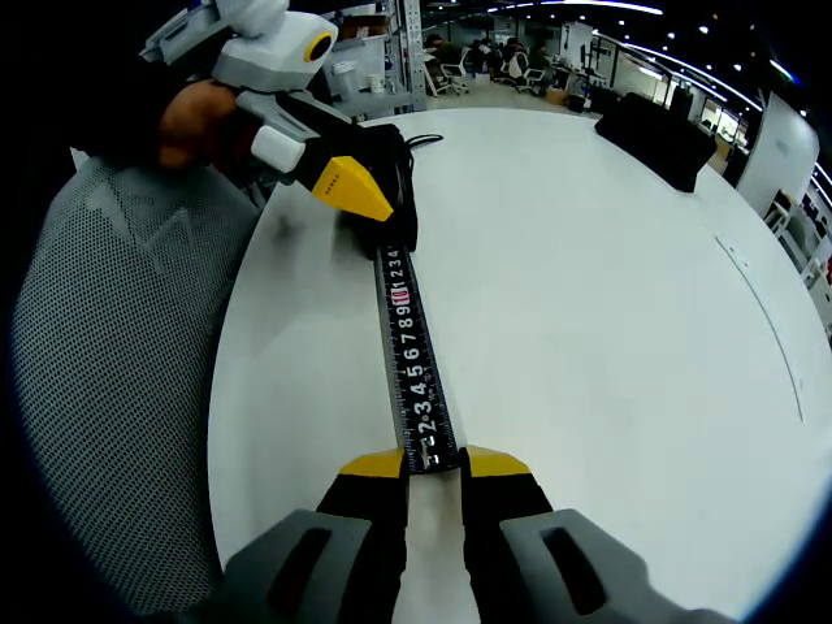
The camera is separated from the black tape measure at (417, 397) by 0.127 metres.
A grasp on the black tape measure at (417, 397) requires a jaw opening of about 0.024 metres.
